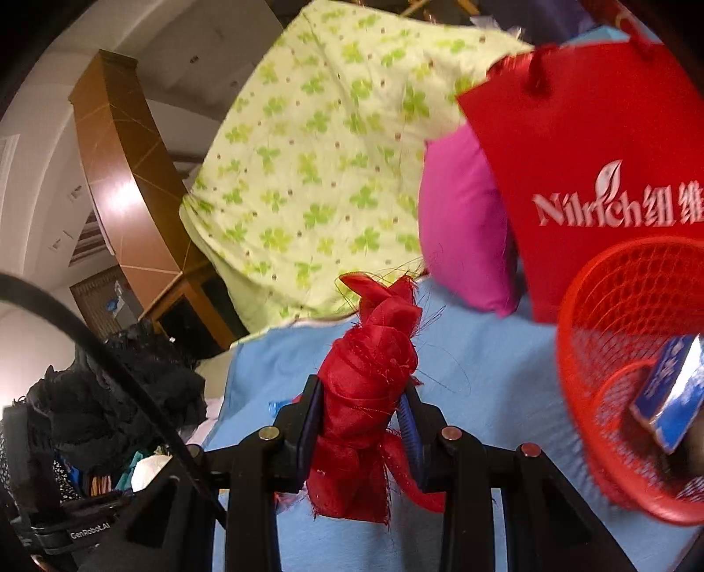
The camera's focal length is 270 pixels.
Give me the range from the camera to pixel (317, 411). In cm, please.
Measured from the camera, pixel (317, 411) is 9.8 centimetres away.
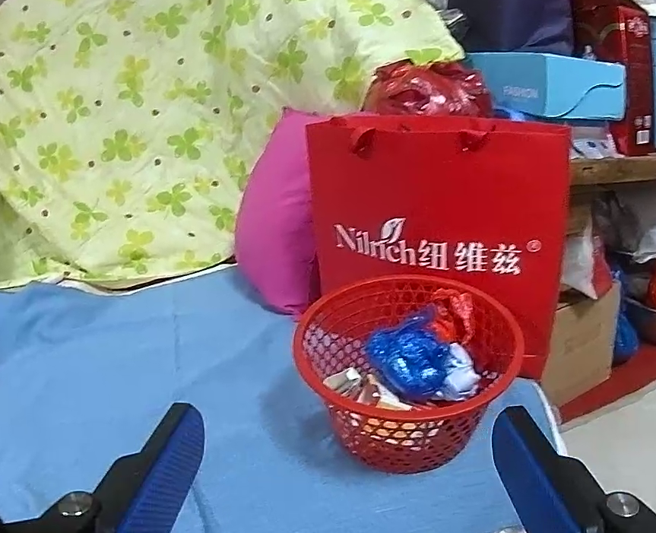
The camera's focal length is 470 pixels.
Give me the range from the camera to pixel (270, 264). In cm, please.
Measured from the camera, pixel (270, 264) is 83.3 centimetres away.
